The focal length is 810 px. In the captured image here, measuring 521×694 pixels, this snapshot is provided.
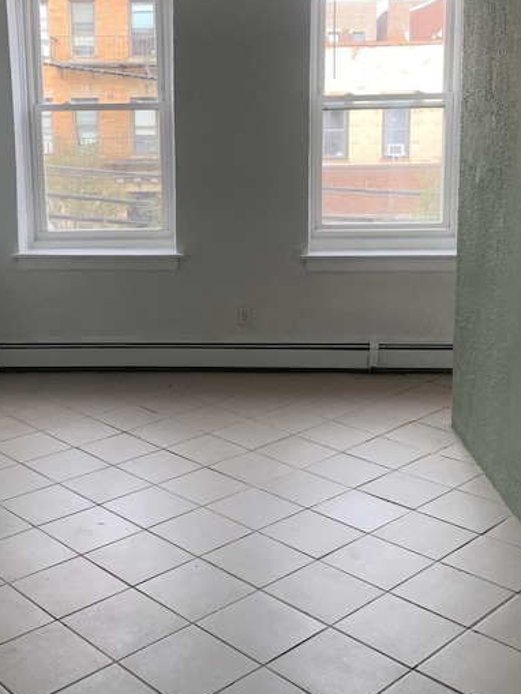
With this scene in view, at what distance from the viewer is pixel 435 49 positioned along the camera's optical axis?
4334mm

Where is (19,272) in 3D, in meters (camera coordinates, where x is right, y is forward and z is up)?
(-1.30, 4.32, 0.41)

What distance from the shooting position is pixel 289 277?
4.39 metres

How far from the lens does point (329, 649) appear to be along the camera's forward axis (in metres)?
2.18

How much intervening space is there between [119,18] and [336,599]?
3.21 meters

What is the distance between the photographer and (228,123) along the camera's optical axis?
4.17 m

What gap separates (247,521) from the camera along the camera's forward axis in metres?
2.85

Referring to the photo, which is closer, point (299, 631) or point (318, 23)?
point (299, 631)

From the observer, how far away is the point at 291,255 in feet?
14.3

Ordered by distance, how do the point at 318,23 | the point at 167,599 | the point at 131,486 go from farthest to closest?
the point at 318,23 > the point at 131,486 > the point at 167,599

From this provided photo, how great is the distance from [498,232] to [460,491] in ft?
3.13

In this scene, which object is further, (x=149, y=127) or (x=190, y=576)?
(x=149, y=127)

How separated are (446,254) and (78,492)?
236 cm

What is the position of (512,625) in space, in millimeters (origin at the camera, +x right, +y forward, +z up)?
(662, 2309, -729)

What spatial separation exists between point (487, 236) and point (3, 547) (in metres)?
2.01

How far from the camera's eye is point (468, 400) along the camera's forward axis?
136 inches

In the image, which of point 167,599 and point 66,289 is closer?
point 167,599

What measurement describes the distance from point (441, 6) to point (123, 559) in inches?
131

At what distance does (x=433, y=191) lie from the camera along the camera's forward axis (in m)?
4.51

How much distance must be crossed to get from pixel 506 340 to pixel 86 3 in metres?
2.84

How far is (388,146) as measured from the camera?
14.5 ft

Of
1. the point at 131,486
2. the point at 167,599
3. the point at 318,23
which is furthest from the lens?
the point at 318,23

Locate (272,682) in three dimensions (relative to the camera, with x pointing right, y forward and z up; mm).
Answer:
(23, 2054, -795)
